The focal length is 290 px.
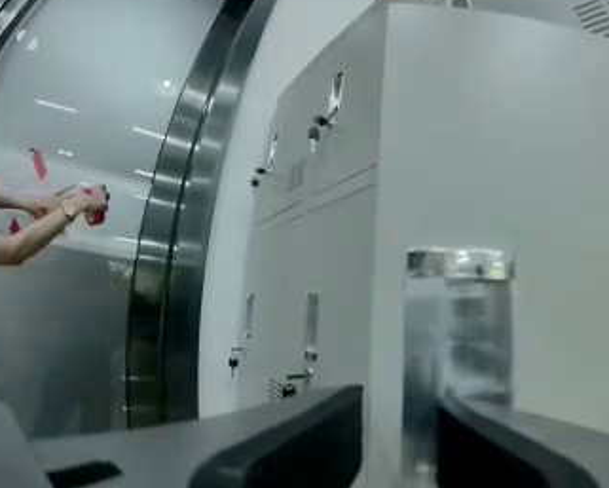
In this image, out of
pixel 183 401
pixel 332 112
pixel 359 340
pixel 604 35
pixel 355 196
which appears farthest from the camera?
pixel 183 401

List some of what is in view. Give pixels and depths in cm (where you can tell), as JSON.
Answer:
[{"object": "chrome handle", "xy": [456, 327]}, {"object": "door", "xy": [342, 124], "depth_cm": 49.6}]

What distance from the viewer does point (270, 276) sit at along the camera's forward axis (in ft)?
2.082

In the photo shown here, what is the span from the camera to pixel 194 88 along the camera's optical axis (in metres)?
1.020

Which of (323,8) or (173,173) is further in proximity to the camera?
(323,8)

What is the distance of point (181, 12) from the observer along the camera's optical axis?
1.027 metres

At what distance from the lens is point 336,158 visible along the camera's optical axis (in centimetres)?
48.6

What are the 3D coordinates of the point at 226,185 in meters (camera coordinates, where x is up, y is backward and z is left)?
(0.160, -0.815, 0.218)

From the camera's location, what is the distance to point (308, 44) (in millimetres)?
1053

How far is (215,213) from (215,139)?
0.214 meters

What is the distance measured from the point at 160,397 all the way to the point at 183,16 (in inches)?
54.22

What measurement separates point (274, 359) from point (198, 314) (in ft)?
0.877

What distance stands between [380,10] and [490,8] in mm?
304

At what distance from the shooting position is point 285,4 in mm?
1032

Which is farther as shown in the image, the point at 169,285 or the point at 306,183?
the point at 169,285

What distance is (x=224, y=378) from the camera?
72.1 centimetres

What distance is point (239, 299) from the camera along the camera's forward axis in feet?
2.553

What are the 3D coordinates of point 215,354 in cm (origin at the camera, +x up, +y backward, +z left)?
(-27.2, -72.6, 23.3)
